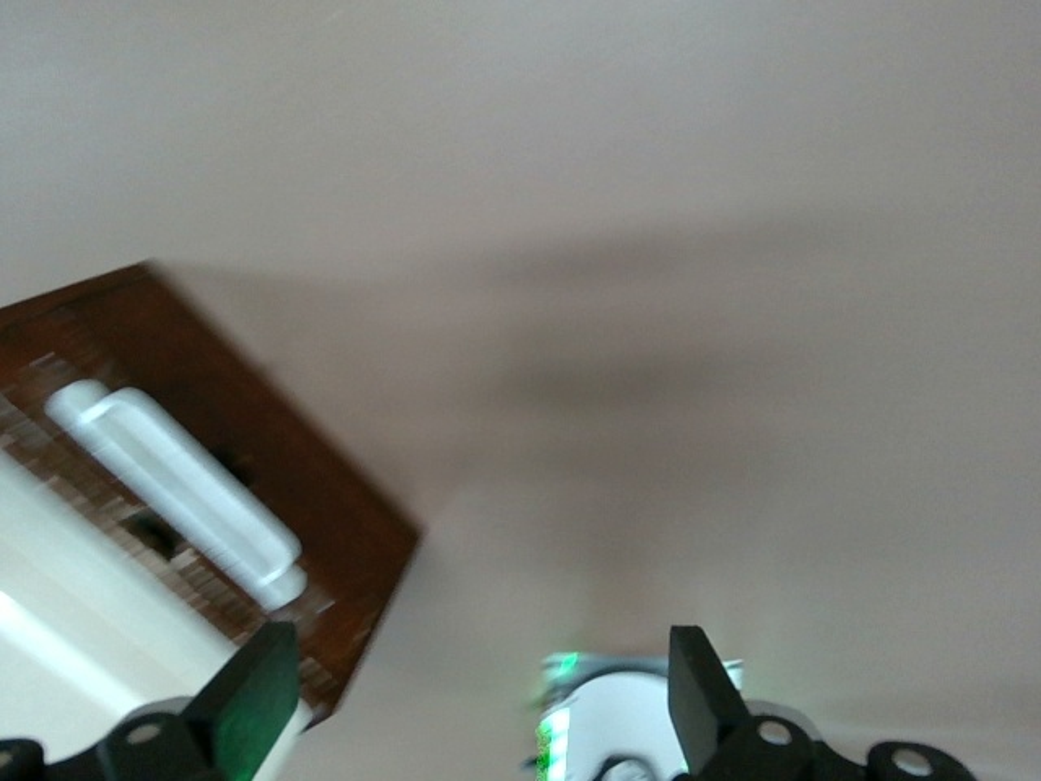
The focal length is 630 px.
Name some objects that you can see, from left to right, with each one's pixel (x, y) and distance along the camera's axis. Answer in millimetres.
1. white plastic handle: [126, 430]; 414 mm
2. brown wooden cabinet: [127, 326]; 479 mm

